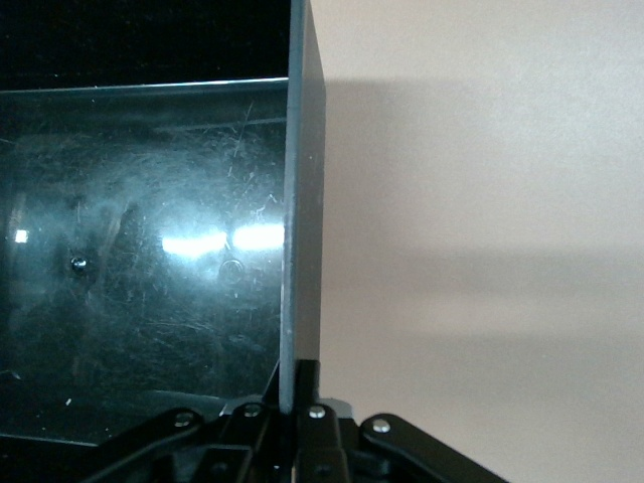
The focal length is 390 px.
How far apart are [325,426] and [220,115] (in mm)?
191

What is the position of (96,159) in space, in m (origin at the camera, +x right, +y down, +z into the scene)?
(-0.147, -0.054, 0.248)

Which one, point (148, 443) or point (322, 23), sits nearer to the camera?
point (148, 443)

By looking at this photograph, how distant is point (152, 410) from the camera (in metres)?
0.242

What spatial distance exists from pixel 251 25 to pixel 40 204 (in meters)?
0.187

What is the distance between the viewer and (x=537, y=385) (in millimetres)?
269

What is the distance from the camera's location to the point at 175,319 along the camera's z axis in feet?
0.790

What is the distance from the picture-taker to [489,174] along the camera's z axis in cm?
24.9

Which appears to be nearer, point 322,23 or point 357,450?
point 357,450

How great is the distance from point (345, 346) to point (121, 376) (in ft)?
0.482

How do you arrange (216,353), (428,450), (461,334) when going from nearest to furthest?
(428,450), (216,353), (461,334)

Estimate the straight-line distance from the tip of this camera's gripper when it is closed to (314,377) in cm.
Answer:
2.5

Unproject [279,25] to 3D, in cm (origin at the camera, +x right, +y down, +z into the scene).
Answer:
(-2.1, -10.0, 17.7)

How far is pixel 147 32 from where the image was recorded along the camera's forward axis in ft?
0.615

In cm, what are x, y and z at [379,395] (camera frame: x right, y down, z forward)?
(3.9, 10.8, 27.5)

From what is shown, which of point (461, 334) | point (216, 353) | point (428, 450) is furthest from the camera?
point (461, 334)

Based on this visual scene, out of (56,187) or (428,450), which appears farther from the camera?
(56,187)

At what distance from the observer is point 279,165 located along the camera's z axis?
231mm

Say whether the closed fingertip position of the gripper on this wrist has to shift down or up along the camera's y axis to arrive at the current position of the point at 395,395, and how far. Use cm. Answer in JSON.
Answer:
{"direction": "down", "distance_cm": 4.9}

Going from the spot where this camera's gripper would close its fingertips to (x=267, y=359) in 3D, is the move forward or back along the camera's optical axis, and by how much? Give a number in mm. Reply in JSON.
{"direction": "forward", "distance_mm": 69}

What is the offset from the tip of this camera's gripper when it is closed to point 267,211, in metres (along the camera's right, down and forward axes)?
(-0.023, -0.078, 0.068)

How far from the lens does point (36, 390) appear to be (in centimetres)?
25.6

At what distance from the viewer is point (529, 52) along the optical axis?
0.777 ft

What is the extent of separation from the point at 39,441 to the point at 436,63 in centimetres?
35.0

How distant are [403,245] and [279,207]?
8.6 cm

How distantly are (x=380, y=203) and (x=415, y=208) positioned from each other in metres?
0.023

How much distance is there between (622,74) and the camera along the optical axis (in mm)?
236
